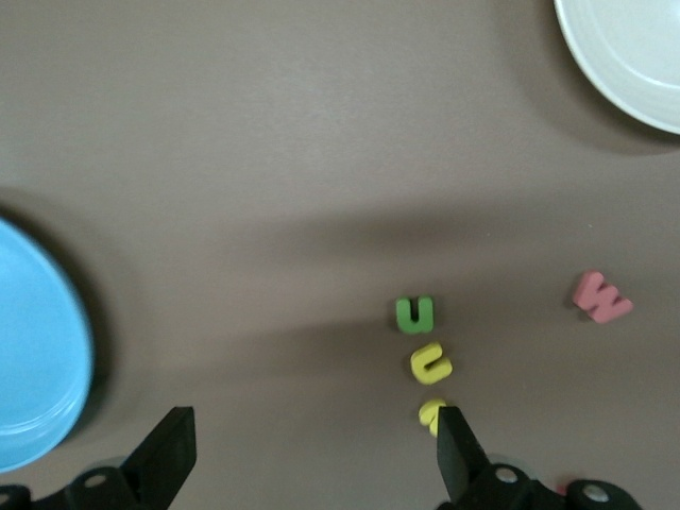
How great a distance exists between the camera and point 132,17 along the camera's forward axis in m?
0.243

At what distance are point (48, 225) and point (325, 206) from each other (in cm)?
18.5

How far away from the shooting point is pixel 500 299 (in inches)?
10.74

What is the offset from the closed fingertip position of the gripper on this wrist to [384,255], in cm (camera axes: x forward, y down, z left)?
(10.5, -6.5, -3.7)

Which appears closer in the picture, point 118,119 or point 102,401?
point 118,119

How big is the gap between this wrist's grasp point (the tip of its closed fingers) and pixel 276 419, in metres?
0.147

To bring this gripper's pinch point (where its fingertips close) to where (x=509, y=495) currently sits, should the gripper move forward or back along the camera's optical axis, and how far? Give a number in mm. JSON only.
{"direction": "back", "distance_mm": 68}

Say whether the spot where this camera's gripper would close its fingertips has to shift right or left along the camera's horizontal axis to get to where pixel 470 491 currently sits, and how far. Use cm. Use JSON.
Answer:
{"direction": "right", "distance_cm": 4.1}

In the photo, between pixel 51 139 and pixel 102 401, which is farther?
pixel 102 401

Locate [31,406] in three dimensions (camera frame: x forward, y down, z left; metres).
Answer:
(0.290, 0.104, 0.222)

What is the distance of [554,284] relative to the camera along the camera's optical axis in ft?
0.885

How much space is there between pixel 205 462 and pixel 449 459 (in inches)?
9.40

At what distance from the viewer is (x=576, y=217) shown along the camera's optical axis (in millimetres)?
260

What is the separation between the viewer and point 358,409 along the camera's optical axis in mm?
293

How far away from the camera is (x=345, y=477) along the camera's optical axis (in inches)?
12.01

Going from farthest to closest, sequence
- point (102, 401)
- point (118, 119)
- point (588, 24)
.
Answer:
1. point (102, 401)
2. point (118, 119)
3. point (588, 24)

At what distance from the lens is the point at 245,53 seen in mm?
245

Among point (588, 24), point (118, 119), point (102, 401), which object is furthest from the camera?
point (102, 401)

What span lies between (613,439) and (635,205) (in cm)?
16.6

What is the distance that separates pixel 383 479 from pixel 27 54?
368 mm

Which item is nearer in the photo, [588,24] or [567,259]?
[588,24]

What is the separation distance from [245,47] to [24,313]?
0.231 m

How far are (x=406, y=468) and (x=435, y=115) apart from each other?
0.811 ft

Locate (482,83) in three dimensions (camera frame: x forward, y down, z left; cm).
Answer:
(24.5, -10.6, -8.4)

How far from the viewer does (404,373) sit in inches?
11.27

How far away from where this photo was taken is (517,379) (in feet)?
0.934

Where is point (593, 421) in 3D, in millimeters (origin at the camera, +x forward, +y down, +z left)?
(289, 115, -177)
